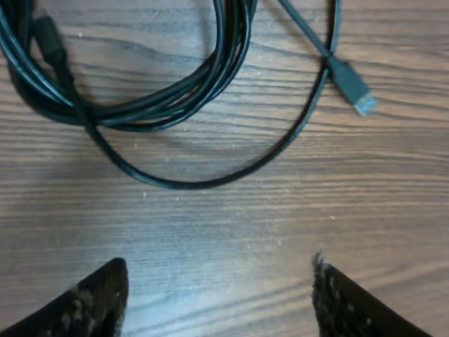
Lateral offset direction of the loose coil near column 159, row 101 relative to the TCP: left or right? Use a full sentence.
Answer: To grasp the loose coil near column 159, row 101, the jaws have to slide left.
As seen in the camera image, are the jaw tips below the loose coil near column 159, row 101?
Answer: Yes.
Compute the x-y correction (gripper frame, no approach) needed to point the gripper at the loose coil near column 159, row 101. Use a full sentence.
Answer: Aligning the claw with the loose coil near column 159, row 101 in the tool frame takes 3.5 cm to the left and 3.3 cm up.
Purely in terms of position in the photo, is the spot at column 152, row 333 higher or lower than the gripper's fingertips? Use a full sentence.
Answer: In the photo, the spot at column 152, row 333 appears lower than the gripper's fingertips.
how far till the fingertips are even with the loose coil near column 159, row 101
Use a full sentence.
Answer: The forward distance from the fingertips along the gripper's pointing direction to the loose coil near column 159, row 101 is 9.3 cm.
